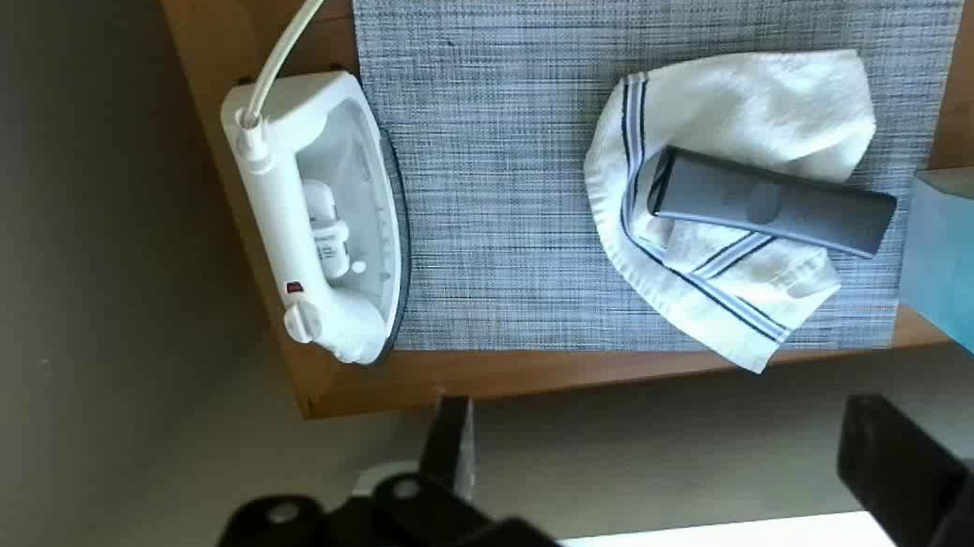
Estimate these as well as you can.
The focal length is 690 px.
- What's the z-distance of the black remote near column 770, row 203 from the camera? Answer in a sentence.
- The black remote near column 770, row 203 sits 20.2 inches from the camera.
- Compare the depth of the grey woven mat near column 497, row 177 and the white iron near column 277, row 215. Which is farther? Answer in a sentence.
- Seen from the camera, of the grey woven mat near column 497, row 177 and the white iron near column 277, row 215 the further one is the grey woven mat.
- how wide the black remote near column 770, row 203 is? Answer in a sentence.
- The width of the black remote near column 770, row 203 is 1.9 inches.
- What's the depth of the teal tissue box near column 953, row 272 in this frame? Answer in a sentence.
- The distance from the camera to the teal tissue box near column 953, row 272 is 20.4 inches.
